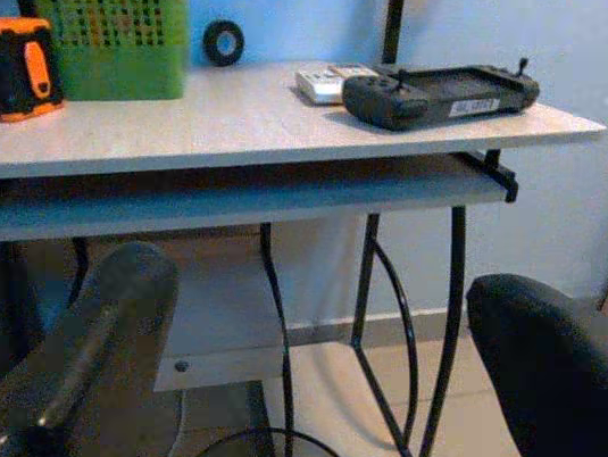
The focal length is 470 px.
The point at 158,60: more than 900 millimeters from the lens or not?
No
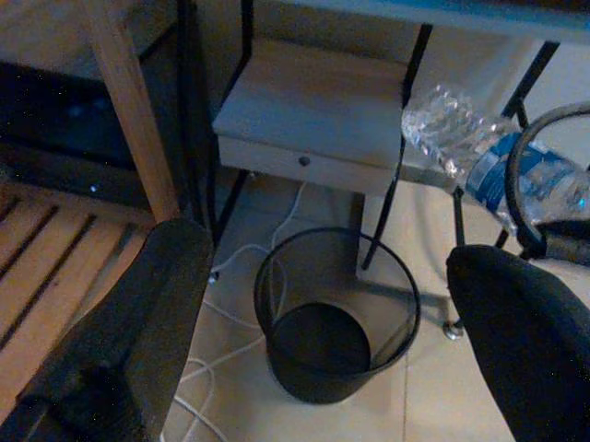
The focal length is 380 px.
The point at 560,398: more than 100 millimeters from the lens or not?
No
